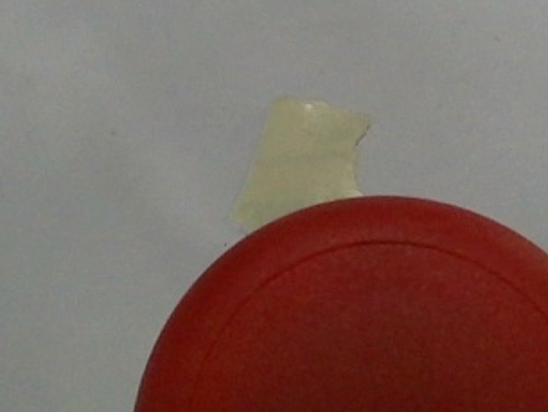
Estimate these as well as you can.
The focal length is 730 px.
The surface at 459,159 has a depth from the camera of 13 cm.
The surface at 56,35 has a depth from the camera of 16 cm.
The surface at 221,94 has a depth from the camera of 15 cm.
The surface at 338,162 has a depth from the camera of 14 cm.
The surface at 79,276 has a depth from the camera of 14 cm.
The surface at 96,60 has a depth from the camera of 16 cm.
